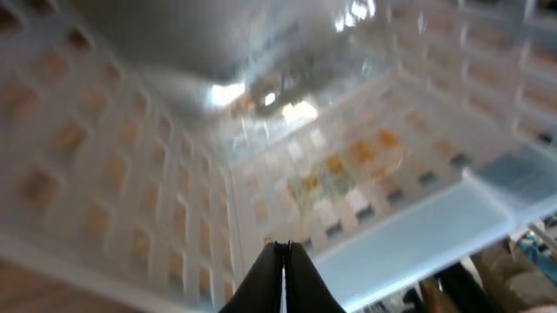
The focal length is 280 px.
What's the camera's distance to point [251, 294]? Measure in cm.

6.1 centimetres from the camera.

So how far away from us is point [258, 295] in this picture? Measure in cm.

6.1 centimetres, roughly.

